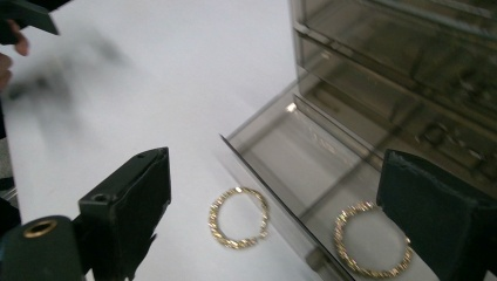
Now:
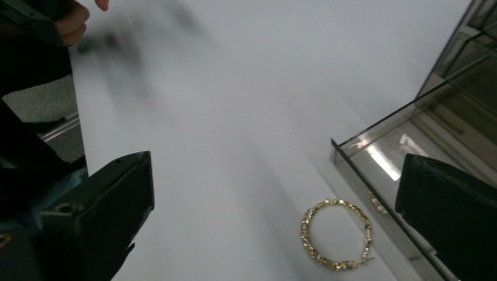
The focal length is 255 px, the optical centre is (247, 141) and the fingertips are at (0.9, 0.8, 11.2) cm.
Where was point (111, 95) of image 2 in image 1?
[43, 132]
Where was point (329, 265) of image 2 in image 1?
[235, 245]
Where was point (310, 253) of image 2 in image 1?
[218, 239]
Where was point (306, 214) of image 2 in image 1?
[214, 206]
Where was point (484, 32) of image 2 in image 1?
[311, 28]
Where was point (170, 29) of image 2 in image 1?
[97, 64]
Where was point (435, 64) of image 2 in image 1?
[295, 58]
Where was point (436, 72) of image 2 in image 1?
[298, 63]
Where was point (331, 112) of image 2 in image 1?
[232, 113]
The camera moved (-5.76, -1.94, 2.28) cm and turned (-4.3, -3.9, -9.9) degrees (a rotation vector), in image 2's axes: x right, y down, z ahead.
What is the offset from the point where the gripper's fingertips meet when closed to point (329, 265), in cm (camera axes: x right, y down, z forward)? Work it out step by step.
In image 1: (235, 245)
Lens distortion: small
Corrected for the turn = (235, 245) rotated by (4.3, 3.9, 9.9) degrees = (237, 221)
Shift in x = 237 − 329 = -92 px
Pixels from centre = 237 − 247 = -10 px
Depth = (focal length × move right − pixels from centre × move ahead) / shift = (255 × (-5.76) − (-10) × 2.28) / (-92) = (-1468.8 − (-22.8)) / (-92) = -1446 / (-92) = 15.7 cm
Right of the camera = (x − centre x) × depth / focal length = (329 − 247) × 15.7 / 255 = 5.0 cm
Down from the camera = (y − centre y) × depth / focal length = (265 − 141) × 15.7 / 255 = 7.6 cm
From the fingertips = (right, down, depth) − fingertips = (5.0, 7.6, 15.7) − (0.9, 0.8, 11.2) = (4.1, 6.8, 4.5) cm
Between the fingers? no
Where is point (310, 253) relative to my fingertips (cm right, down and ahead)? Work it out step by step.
In image 1: (218, 239)
Lens distortion: small
Corrected for the turn = (218, 239) rotated by (4.3, 3.9, 9.9) degrees = (222, 212)
Shift in x = 222 − 310 = -88 px
Pixels from centre = 222 − 247 = -25 px
Depth = (focal length × move right − pixels from centre × move ahead) / shift = (255 × (-5.76) − (-25) × 2.28) / (-88) = (-1468.8 − (-57)) / (-88) = -1411.8 / (-88) = 16.0 cm
Right of the camera = (x − centre x) × depth / focal length = (310 − 247) × 16.0 / 255 = 4.0 cm
Down from the camera = (y − centre y) × depth / focal length = (253 − 141) × 16.0 / 255 = 7.0 cm
From the fingertips = (right, down, depth) − fingertips = (4.0, 7.0, 16.0) − (0.9, 0.8, 11.2) = (3.1, 6.2, 4.8) cm
Between the fingers? no
